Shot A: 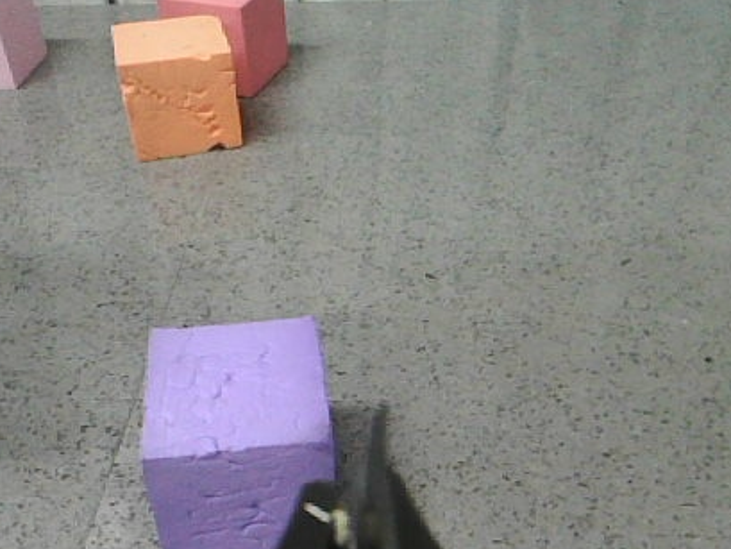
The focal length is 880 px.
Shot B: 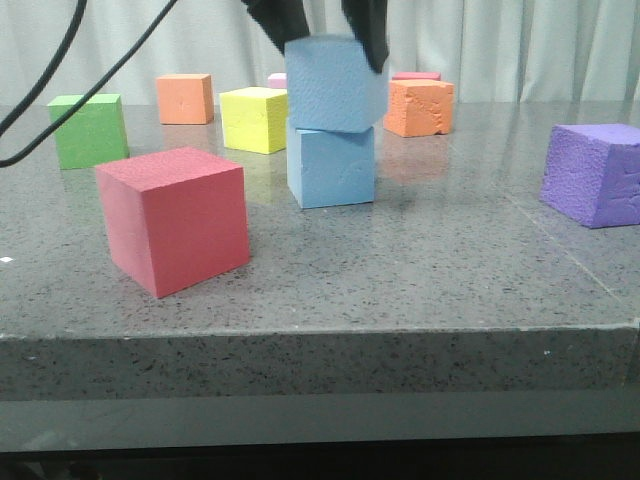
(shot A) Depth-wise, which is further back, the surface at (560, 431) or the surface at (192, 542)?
Farther: the surface at (560, 431)
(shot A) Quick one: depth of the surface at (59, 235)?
It's about 45.8 centimetres away.
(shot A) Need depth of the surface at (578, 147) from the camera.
Around 51.8 centimetres.
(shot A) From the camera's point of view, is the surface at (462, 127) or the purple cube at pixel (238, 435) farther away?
The surface at (462, 127) lies farther out.
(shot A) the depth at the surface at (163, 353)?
Maybe 29.6 centimetres.
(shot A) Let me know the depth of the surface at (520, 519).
I'd say 31.1 centimetres.
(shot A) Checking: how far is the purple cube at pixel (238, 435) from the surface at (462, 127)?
Close to 32.3 centimetres.
